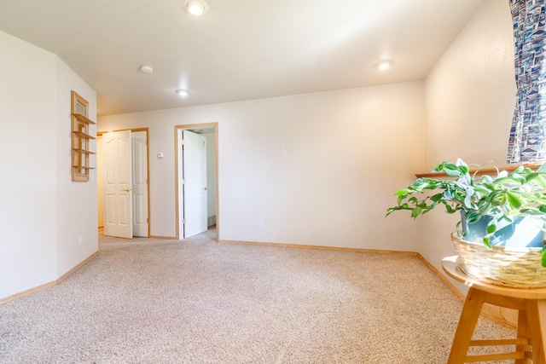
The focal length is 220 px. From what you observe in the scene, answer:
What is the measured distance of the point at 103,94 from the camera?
326 cm

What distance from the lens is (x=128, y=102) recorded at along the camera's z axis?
3.59 metres

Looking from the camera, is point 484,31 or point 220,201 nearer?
point 484,31

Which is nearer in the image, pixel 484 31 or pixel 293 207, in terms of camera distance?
pixel 484 31

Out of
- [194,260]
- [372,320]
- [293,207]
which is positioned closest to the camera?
[372,320]

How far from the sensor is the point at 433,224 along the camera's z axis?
8.17ft

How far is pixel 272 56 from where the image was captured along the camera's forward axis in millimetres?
2355

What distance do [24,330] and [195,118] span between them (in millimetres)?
3152

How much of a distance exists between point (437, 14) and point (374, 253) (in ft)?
8.78

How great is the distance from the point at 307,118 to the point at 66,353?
11.0 feet

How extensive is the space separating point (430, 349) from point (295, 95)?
3.18 meters

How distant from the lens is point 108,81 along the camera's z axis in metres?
2.86

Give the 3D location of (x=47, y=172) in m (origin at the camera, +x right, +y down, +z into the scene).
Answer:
(-2.25, -0.09, 2.23)

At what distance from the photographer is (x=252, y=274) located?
2.45 m

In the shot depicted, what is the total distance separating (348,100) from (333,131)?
48cm

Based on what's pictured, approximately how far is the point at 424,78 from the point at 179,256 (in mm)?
4018

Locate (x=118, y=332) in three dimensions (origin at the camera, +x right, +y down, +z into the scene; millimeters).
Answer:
(-1031, 1006, 1489)

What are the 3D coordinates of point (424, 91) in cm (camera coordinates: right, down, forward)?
(199, -119, 294)

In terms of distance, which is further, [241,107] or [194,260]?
[241,107]

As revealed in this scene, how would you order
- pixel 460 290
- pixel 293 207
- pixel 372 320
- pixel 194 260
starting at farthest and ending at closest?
pixel 293 207 > pixel 194 260 > pixel 460 290 > pixel 372 320

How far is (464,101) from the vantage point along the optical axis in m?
1.95

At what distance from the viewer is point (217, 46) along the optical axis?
2.16 meters

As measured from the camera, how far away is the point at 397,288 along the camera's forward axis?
6.77 ft
